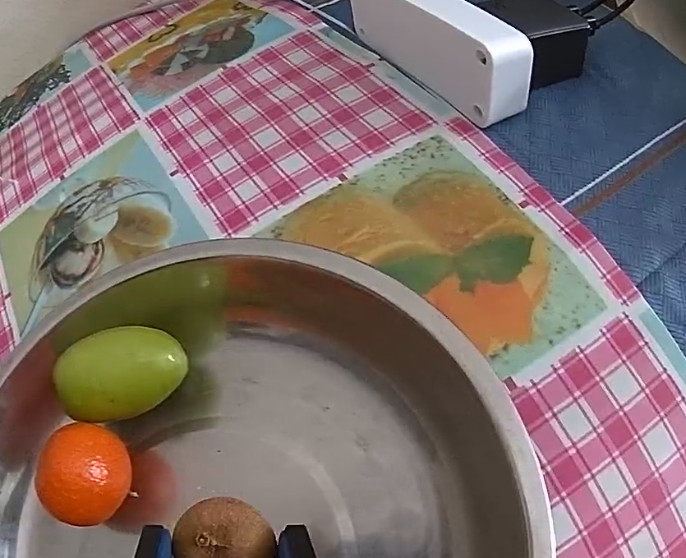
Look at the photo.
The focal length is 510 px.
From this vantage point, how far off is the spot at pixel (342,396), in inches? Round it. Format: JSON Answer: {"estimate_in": 7}
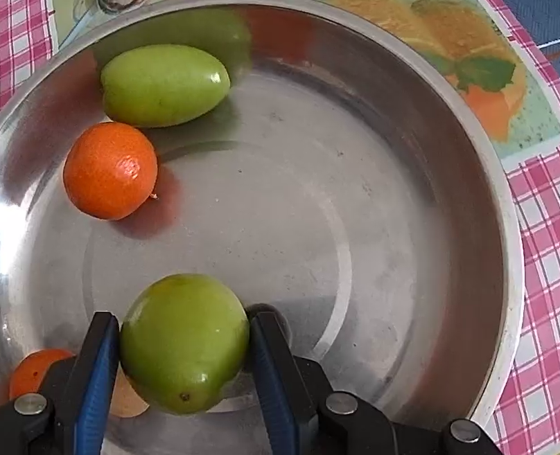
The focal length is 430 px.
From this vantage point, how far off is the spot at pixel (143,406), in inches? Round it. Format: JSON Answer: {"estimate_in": 6}
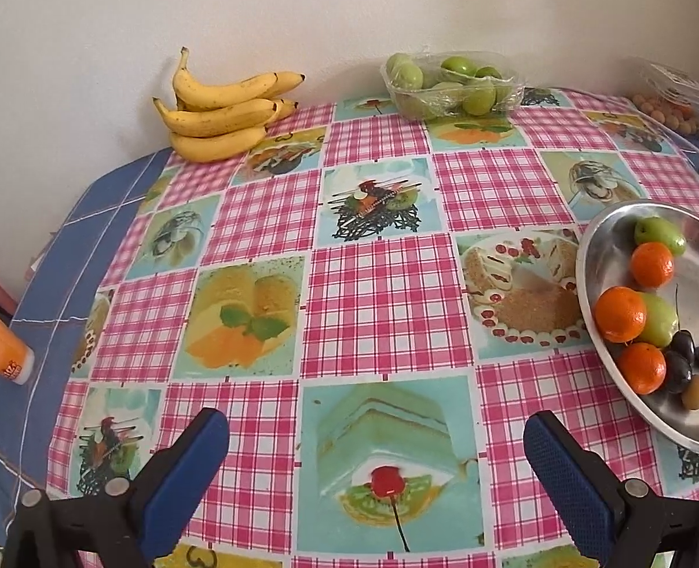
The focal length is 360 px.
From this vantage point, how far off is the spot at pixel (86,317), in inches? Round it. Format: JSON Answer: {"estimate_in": 14}
